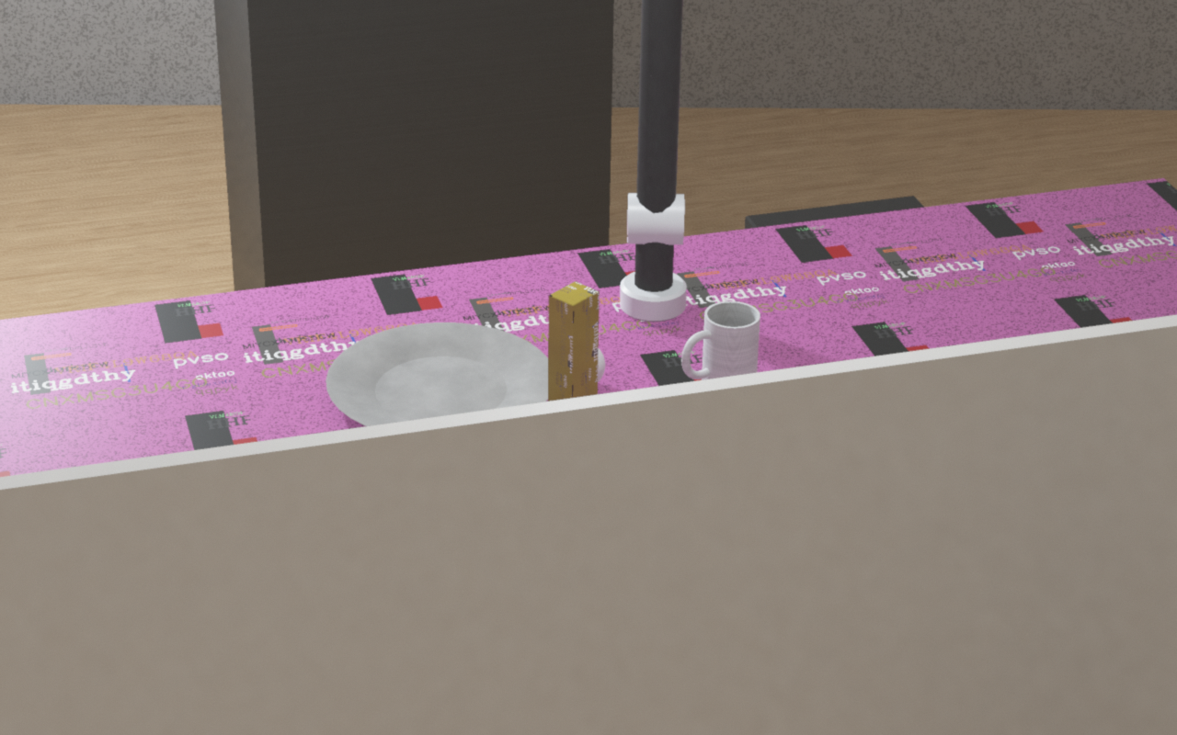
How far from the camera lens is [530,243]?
13.887 feet

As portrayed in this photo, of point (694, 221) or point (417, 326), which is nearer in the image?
point (417, 326)

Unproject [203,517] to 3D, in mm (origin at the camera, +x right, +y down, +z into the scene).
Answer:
(-341, 133, 2096)

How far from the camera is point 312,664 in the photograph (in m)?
2.210

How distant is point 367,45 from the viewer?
155.75 inches

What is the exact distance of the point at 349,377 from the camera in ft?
9.154

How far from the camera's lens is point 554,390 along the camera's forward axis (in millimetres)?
2672

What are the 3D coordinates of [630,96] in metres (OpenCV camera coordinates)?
(0.100, -0.649, 5.682)

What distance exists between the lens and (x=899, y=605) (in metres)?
2.380

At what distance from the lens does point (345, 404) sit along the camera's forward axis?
272.9 centimetres

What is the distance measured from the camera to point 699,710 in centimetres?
237.4

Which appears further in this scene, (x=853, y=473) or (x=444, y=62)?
(x=444, y=62)

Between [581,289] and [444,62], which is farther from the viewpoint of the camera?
[444,62]

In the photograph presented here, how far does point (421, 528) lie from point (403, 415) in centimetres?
57.7

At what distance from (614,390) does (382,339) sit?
293mm

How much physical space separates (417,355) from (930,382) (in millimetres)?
802

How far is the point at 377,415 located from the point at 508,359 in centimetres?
19.7
